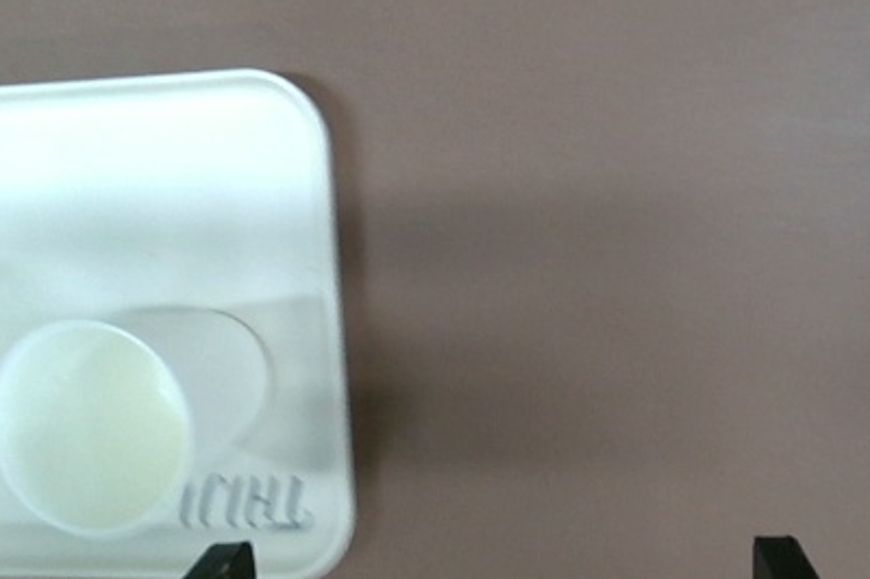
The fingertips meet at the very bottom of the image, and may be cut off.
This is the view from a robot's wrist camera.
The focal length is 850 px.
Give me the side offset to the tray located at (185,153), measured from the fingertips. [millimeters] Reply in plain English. Relative to the jaws, the side-to-side position of the tray located at (185,153) is 148 millimeters left.
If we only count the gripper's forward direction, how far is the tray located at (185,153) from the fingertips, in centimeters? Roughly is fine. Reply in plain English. Only counting the approach direction, the tray located at (185,153) is forward of the fingertip plane by 21 centimeters.
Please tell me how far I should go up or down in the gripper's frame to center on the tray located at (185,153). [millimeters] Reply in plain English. The up/down offset of the tray located at (185,153) from the tool axis, in the gripper's own frame, is 76 millimeters up.
